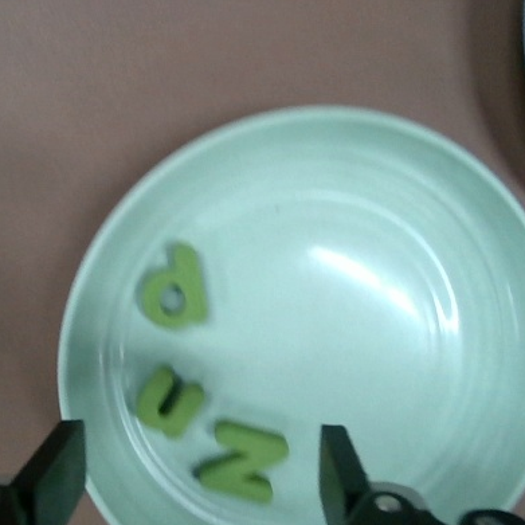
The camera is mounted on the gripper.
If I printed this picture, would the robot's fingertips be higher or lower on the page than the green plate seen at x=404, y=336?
Lower
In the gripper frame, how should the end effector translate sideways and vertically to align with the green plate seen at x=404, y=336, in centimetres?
Right 8.3 cm; up 2.5 cm
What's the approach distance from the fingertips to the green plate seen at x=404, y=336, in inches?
2.4 in
